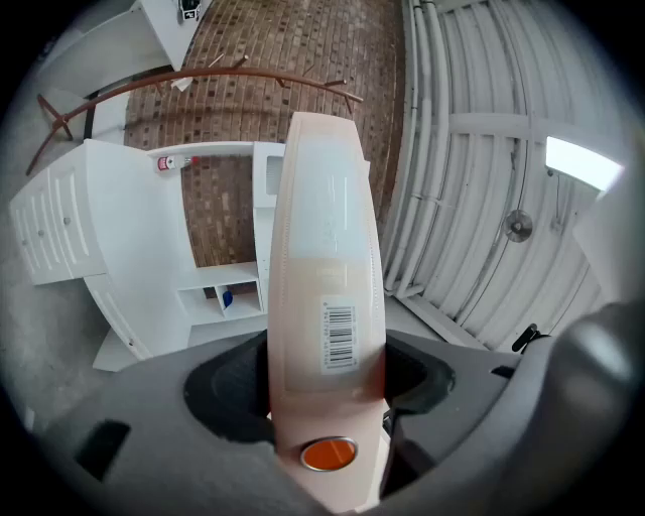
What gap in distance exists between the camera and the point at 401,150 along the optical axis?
1.234 metres

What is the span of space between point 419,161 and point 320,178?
1469 mm

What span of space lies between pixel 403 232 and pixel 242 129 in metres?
1.507

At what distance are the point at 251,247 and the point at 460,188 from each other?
6.399 feet

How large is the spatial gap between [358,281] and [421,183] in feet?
4.832

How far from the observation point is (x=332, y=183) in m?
0.092

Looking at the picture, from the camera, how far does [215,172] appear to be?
2.465ft

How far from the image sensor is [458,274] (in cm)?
120.7

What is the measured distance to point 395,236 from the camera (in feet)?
4.817

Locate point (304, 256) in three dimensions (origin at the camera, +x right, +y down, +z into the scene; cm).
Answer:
(-0.9, 0.0, 7.6)

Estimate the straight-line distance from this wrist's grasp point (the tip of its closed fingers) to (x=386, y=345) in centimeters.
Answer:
4.8

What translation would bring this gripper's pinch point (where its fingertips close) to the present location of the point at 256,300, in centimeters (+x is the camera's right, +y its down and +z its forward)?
(-50.2, 27.2, 93.5)

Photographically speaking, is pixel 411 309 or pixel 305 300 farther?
pixel 411 309

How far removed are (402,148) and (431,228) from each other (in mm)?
886

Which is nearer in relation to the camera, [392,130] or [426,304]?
[392,130]

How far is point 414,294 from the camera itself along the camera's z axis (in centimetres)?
166.9

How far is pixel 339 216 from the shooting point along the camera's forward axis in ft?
0.282

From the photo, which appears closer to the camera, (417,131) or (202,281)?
(202,281)

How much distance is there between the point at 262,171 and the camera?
0.615m

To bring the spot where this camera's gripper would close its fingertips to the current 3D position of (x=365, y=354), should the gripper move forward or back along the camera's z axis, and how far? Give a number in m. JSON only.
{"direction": "back", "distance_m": 0.044}

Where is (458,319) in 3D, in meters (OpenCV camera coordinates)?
(1.433, 0.676, 1.242)

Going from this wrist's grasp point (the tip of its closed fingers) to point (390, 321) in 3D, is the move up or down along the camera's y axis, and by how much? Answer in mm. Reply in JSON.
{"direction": "down", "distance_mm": 639}

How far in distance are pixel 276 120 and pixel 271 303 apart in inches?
46.04

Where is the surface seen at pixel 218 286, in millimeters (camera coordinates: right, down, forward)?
(-622, 177, 786)

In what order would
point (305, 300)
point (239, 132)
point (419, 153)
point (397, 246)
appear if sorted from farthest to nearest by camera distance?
point (397, 246) → point (419, 153) → point (239, 132) → point (305, 300)

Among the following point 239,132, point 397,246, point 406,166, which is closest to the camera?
point 239,132

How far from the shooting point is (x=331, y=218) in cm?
8.4
